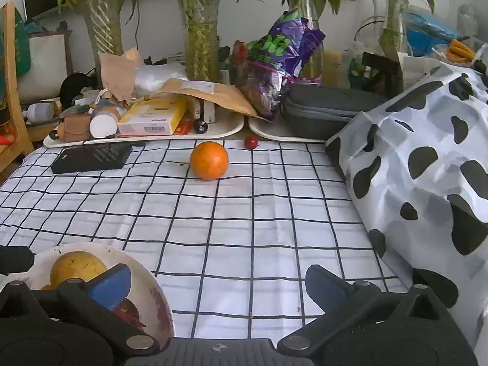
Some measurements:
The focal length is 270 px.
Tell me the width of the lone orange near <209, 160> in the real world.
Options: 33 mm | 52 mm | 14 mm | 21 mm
52 mm
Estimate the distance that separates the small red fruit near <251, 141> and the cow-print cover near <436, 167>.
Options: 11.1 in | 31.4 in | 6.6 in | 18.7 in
11.1 in
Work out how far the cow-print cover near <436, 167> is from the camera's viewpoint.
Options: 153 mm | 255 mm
255 mm
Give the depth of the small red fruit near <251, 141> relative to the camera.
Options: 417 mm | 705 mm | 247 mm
417 mm
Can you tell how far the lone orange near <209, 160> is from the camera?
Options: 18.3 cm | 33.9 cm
33.9 cm
